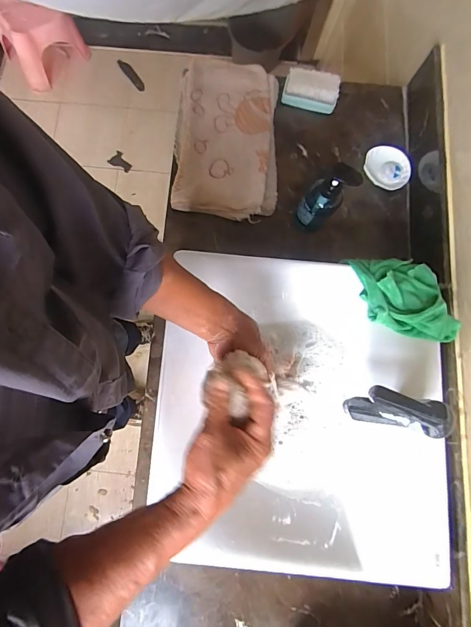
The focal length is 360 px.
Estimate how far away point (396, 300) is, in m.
0.568
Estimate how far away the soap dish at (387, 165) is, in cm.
82.5
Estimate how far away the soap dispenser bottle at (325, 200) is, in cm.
71.8
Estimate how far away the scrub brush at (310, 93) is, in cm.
86.5
